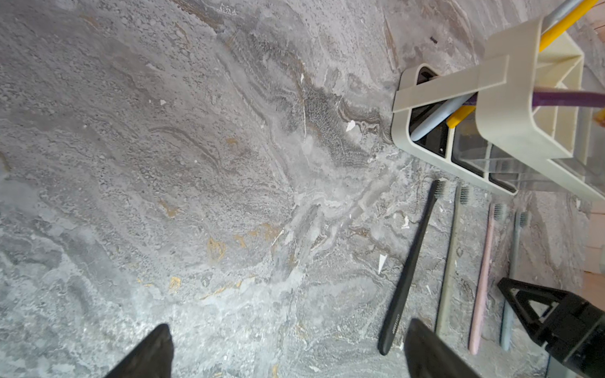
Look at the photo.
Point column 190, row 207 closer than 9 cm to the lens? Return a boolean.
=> False
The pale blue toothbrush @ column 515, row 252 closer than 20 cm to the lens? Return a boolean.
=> False
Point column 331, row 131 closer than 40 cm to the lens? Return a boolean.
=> True
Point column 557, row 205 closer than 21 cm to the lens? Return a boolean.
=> False
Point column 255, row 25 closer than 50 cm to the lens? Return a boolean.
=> True
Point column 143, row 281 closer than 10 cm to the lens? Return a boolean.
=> False
